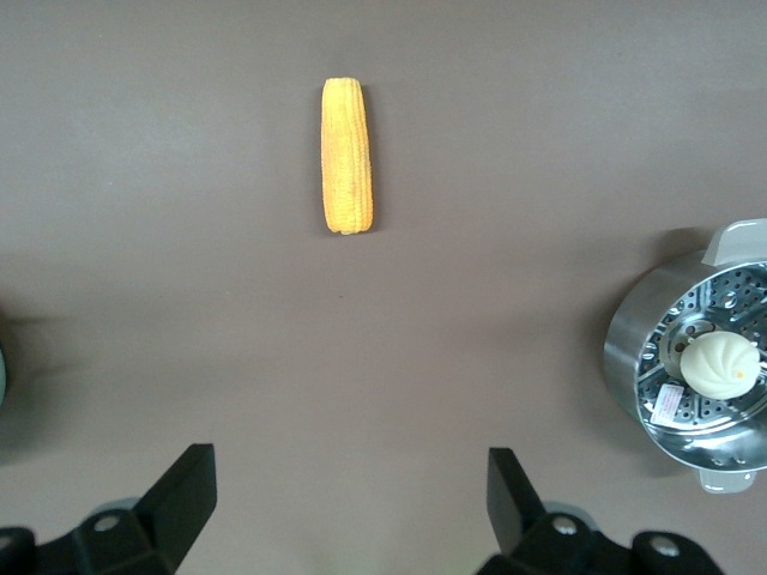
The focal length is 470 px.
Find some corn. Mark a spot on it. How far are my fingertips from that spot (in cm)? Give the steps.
Where the fingertips would meet: at (355, 458), depth ≈ 16.4 cm
Corn: at (348, 185), depth ≈ 46.5 cm
Ahead = object depth - fingertip depth = 46.5 - 16.4 = 30.1 cm
Right of the fingertips ≈ -2.8 cm
Down from the fingertips ≈ -16.4 cm
Total distance = sqrt(ahead^2 + right^2 + down^2) = sqrt(30.1^2 + (-2.8)^2 + (-16.4)^2) = 34.4 cm
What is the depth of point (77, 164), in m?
0.507
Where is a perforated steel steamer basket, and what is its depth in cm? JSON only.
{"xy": [683, 284], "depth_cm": 46.6}
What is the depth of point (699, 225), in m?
0.521
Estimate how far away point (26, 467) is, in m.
0.601
